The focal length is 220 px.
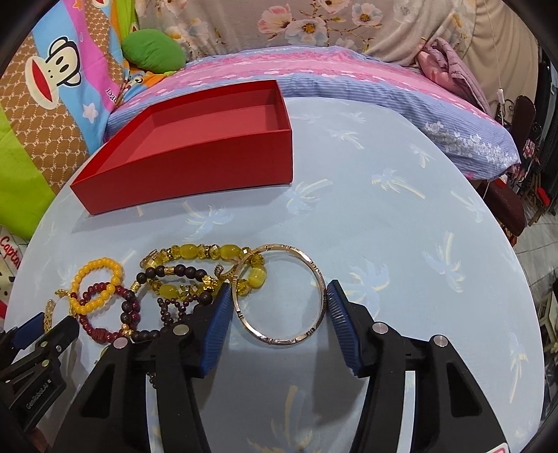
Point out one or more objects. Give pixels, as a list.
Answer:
- slim metal bangle [282, 340]

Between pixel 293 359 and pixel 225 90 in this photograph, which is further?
pixel 225 90

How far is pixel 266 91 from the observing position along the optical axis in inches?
12.16

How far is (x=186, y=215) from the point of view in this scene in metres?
0.171

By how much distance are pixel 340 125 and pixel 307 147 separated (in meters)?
0.083

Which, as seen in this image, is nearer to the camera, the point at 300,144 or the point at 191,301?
the point at 191,301

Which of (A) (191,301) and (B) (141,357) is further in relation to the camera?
(A) (191,301)

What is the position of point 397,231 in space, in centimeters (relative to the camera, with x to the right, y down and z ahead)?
(9.0, -0.2, 14.8)

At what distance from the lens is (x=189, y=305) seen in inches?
4.80

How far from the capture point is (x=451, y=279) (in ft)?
0.389

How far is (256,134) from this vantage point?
143mm

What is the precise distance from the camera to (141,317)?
117 millimetres

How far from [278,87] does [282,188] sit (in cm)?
18.2

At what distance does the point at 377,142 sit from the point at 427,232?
5.63 inches

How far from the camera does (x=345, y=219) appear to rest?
0.159 meters

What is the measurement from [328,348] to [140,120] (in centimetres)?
41.1

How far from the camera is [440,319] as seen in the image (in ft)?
0.338

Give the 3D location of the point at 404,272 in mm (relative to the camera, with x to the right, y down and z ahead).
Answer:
(84, 25, 127)
